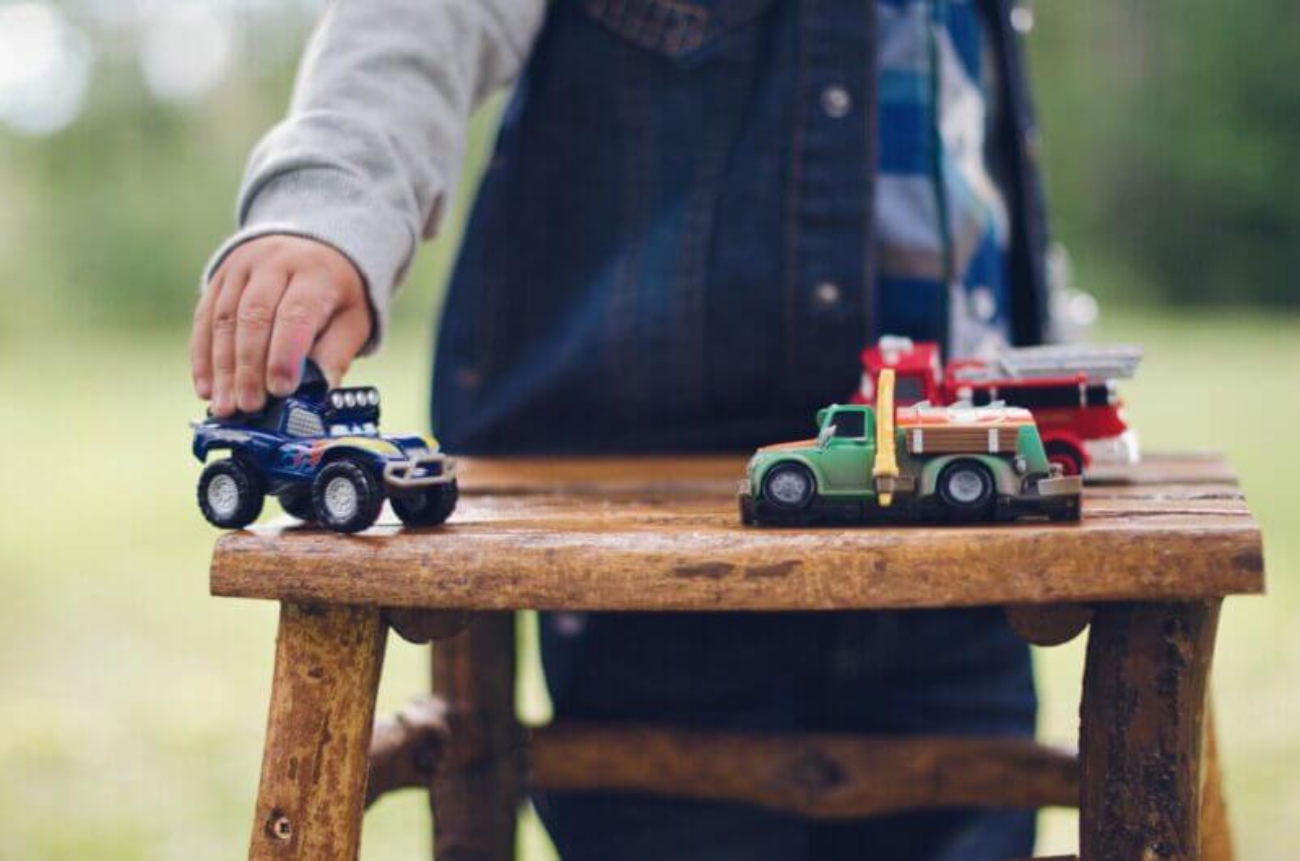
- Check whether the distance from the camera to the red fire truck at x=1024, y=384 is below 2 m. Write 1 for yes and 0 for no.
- 1
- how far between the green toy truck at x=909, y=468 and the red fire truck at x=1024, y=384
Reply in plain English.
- Somewhere around 0.118 m.
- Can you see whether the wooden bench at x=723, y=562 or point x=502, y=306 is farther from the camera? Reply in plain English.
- Point x=502, y=306, I'd say.
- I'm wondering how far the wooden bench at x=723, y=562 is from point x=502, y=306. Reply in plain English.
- Roughly 0.371 m in a straight line.
